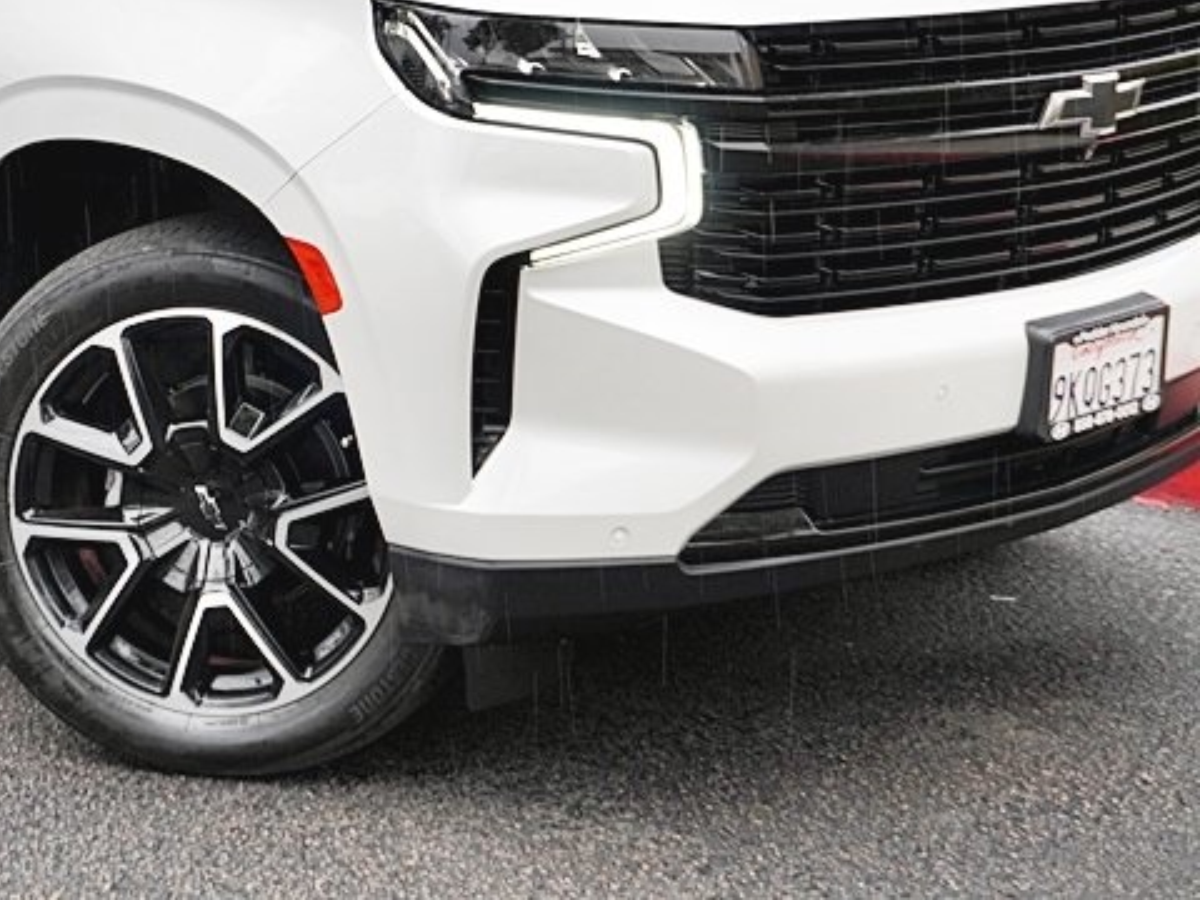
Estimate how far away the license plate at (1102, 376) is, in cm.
415.6
